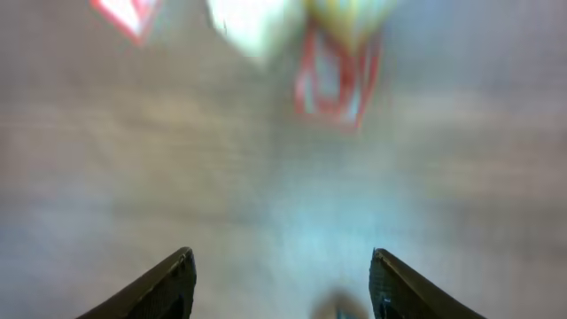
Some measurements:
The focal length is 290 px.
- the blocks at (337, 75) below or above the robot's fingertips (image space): above
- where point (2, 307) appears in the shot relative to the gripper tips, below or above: below
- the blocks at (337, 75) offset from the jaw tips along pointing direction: 0.071 m
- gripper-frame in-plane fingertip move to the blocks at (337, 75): right: 0.027 m; up: 0.050 m
